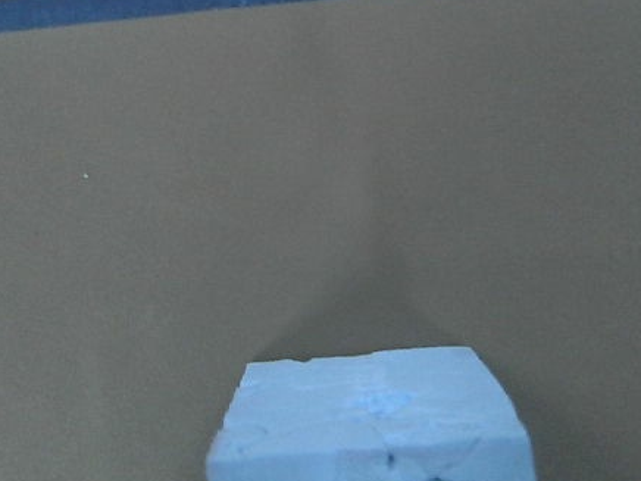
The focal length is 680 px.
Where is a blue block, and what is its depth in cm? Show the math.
Position in the image: (413, 425)
Edge pixels: (224, 425), (521, 425)
Size in pixels = 521 - 224 = 297 px
True size ~ 6.1 cm
Depth = focal length * true size / size in pixels = 680 * 6.1 / 297 = 14.0 cm
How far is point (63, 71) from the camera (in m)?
0.197
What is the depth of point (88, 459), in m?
0.194
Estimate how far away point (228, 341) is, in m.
0.193
